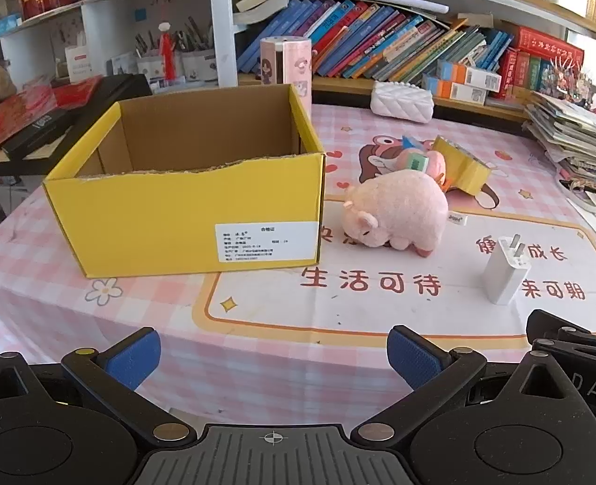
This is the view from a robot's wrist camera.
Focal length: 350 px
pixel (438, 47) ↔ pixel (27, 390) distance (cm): 83.1
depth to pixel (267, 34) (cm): 68.7
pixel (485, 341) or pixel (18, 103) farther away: pixel (18, 103)
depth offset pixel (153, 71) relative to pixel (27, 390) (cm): 76.2
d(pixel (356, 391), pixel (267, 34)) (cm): 73.2
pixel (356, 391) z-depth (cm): 26.5
